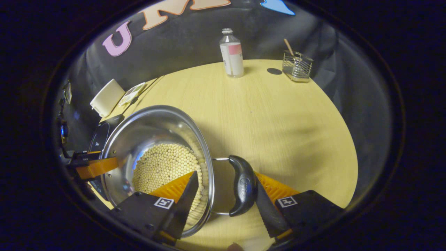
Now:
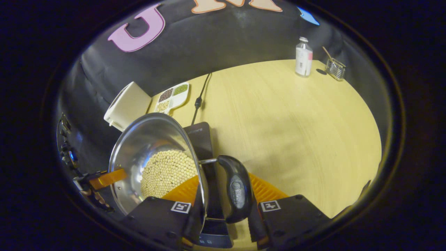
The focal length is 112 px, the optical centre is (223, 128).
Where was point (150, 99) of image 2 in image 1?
[123, 93]
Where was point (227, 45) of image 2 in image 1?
[172, 51]
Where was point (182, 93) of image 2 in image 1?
[135, 92]
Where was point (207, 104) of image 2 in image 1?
[140, 102]
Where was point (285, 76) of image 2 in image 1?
[210, 77]
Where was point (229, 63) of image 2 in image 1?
[176, 67]
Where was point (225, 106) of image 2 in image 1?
[146, 105]
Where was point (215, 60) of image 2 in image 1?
[165, 64]
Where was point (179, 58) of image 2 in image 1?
[141, 63]
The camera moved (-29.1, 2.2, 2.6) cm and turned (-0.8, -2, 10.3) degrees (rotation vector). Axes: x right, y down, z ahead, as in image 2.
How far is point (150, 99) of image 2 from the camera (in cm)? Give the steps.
Match in image 1: (123, 93)
Lens distortion: too large to triangulate
Depth by eye: about 44.3 cm
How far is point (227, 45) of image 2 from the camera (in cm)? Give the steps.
Match in image 1: (172, 51)
Lens distortion: too large to triangulate
Depth by eye: about 31.6 cm
